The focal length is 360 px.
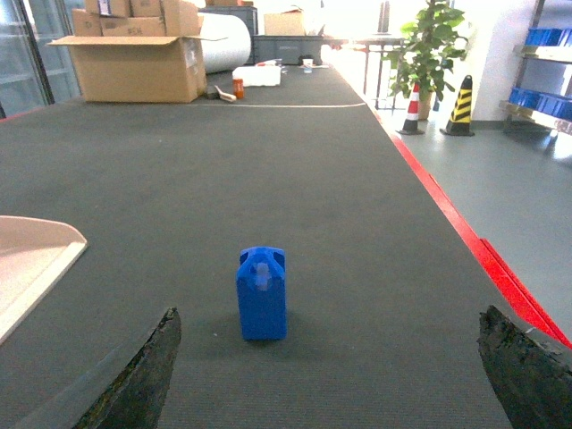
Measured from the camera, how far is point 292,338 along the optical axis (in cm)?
36.8

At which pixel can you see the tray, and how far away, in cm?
(36, 255), 49.5 cm

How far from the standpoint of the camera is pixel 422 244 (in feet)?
1.754

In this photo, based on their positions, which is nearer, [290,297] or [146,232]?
[290,297]

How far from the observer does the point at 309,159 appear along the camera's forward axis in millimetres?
873

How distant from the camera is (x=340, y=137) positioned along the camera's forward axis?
103.4 centimetres

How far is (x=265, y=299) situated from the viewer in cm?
33.9

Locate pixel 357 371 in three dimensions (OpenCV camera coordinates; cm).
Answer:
(6.0, 14.0, 33.3)

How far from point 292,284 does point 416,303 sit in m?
0.149

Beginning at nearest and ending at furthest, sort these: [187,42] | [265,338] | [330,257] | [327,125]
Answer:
[265,338] → [330,257] → [327,125] → [187,42]

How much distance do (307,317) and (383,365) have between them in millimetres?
95

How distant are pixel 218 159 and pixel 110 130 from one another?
459mm

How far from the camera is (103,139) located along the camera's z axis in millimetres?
1017

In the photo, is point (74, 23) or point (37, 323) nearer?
point (37, 323)

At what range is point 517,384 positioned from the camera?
81mm

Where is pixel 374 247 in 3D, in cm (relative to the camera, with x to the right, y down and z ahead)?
(12.1, 3.8, 52.8)

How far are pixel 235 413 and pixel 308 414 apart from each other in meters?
0.061

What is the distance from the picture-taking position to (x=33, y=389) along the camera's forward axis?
0.318m
